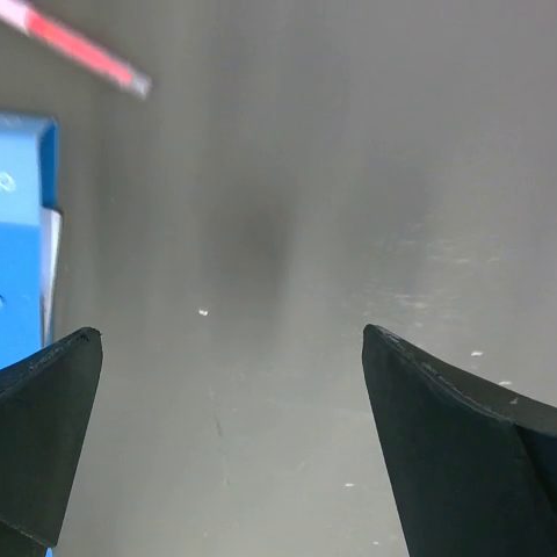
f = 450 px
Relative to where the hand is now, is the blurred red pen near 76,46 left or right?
left
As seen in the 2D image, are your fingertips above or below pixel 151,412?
above
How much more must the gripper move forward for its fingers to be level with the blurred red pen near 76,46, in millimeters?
108
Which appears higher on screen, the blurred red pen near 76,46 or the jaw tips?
the blurred red pen near 76,46
